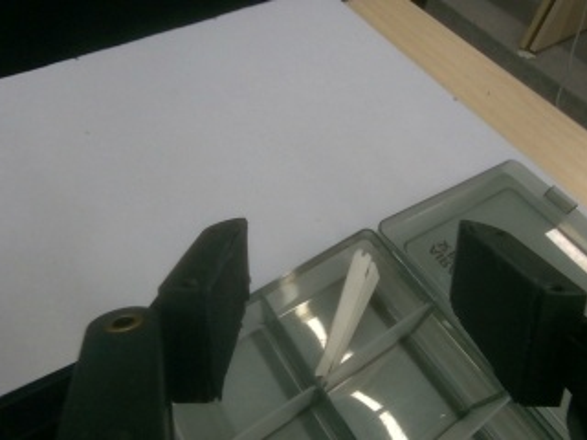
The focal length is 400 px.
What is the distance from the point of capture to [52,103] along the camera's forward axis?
309 millimetres

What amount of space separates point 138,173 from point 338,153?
0.138 m

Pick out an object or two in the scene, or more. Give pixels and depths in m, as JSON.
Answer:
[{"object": "thin white strip", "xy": [349, 310], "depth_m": 0.200}]

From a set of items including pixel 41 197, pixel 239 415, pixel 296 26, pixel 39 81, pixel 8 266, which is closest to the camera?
pixel 239 415

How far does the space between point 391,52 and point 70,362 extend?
13.10 inches

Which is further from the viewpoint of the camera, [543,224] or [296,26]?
[296,26]

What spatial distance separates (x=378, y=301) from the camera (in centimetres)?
21.7

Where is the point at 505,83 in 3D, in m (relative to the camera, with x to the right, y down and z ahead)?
(0.199, -0.129, 0.363)

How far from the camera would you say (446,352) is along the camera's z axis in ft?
0.662

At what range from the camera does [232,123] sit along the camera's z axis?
30.0 centimetres

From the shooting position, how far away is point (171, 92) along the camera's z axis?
0.318 metres

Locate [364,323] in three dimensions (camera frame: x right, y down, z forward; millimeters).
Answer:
(38, 55, 210)

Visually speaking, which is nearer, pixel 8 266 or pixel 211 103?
pixel 8 266

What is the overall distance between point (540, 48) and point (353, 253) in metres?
1.648

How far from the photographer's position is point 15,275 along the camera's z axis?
23.2 cm

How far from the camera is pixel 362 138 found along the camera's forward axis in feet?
0.965

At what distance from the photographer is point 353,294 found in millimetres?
204

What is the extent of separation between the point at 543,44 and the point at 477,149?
1501 mm
